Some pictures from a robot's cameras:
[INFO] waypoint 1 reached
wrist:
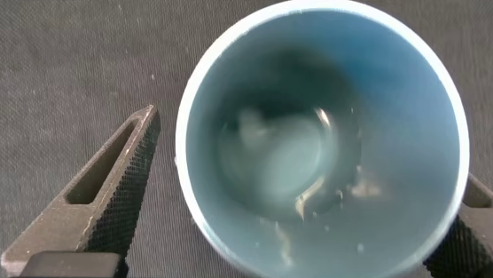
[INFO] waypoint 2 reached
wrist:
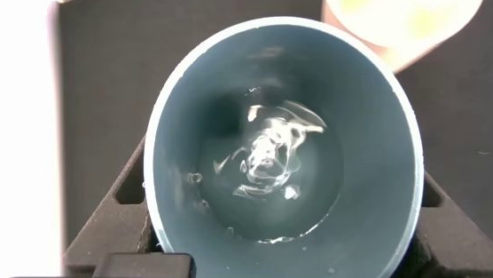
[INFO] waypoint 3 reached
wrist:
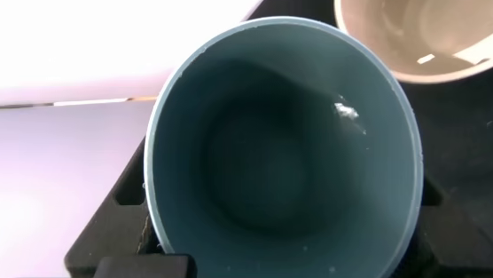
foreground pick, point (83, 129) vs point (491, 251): point (491, 251)
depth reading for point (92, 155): 34.1 cm
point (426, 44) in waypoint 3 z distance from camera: 19.1 cm
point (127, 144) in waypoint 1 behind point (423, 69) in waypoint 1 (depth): 2.6 cm
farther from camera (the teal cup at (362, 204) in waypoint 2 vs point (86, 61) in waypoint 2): point (86, 61) in waypoint 2
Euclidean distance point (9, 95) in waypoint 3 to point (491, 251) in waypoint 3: 40.5 cm
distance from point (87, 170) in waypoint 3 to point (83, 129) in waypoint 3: 5.2 cm
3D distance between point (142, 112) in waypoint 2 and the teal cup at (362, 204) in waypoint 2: 23.3 cm
